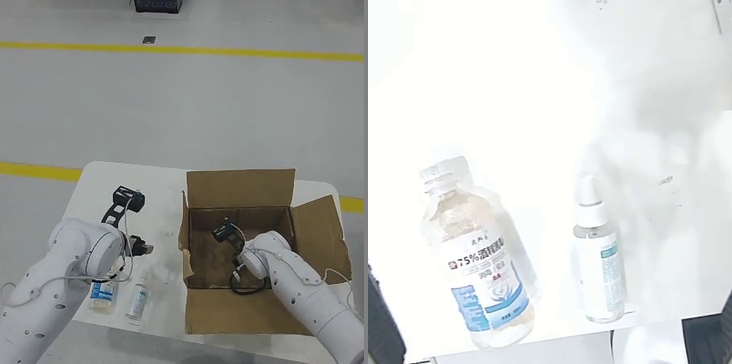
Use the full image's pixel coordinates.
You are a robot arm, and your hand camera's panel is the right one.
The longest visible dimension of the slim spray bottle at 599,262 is fourteen centimetres.
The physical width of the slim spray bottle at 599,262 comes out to four centimetres.
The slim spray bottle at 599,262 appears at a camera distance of thirty-five centimetres.
